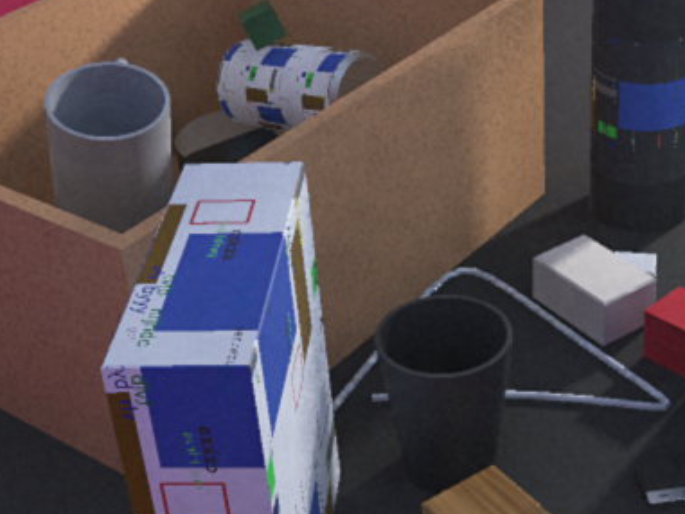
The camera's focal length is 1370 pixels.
> What's the depth to the cup at (444, 407)?
The distance between the lens and the cup at (444, 407) is 72.3 cm.
> What's the camera's distance to point (569, 159)?
In camera coordinates, point (569, 159) has a depth of 107.8 cm.
> How much is the distance from the block at (594, 288) to point (533, 182)?
Measured point to point, the block at (594, 288) and point (533, 182) are 17.1 cm apart.
> For this image, determine the depth of point (392, 245).
Point (392, 245) has a depth from the camera of 89.2 cm.
> In three-dimensional space, how far apart are the cup at (444, 407) and the bottle at (646, 40)?
The vector from the cup at (444, 407) to the bottle at (646, 40) has a length of 31.9 cm.
